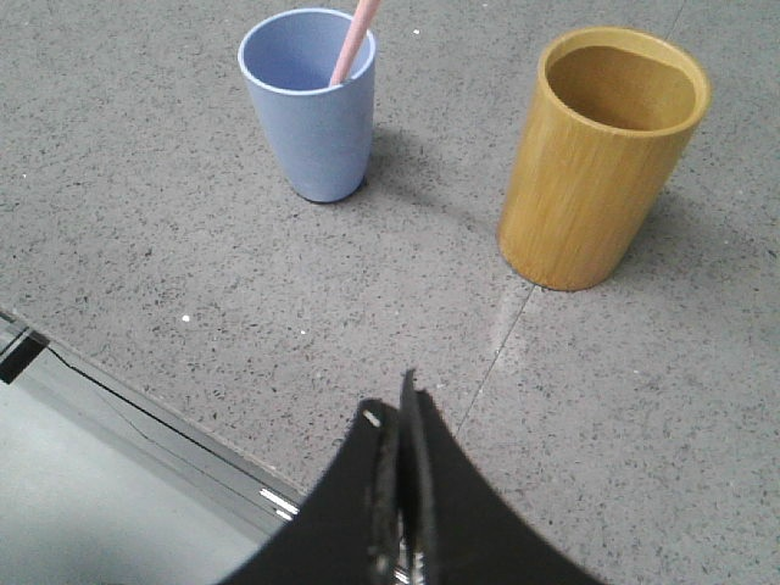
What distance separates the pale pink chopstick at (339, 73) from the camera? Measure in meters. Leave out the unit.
0.322
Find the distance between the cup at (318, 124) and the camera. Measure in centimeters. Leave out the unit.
34.2
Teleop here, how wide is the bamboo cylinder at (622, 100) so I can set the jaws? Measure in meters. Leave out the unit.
0.077
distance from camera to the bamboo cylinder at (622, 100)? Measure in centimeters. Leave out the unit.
33.6
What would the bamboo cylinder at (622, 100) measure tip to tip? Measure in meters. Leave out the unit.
0.148
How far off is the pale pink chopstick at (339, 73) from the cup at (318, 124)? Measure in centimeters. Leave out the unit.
3.2
